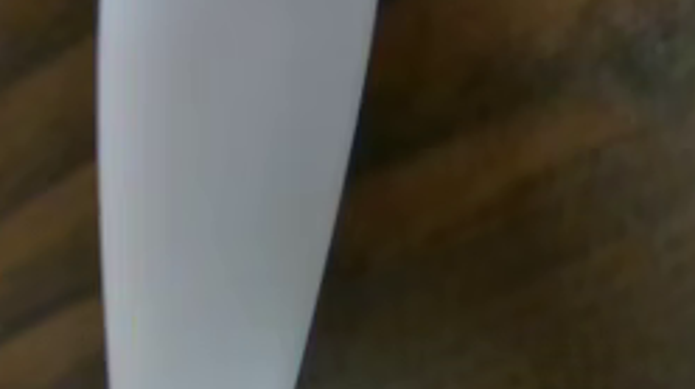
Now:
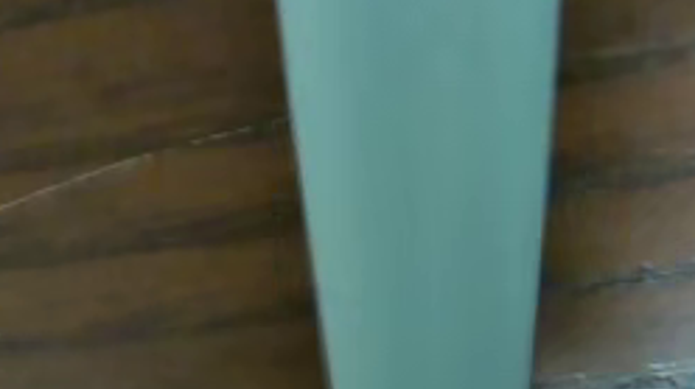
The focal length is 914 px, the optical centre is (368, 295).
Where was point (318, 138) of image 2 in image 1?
out of view
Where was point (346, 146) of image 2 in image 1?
out of view
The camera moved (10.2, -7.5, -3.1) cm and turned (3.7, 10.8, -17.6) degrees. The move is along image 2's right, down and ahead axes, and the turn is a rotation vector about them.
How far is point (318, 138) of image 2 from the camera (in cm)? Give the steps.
In image 1: out of view, so can't triangulate
Depth ≈ 7.4 cm
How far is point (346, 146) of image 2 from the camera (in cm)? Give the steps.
In image 1: out of view, so can't triangulate
Depth ≈ 7.3 cm
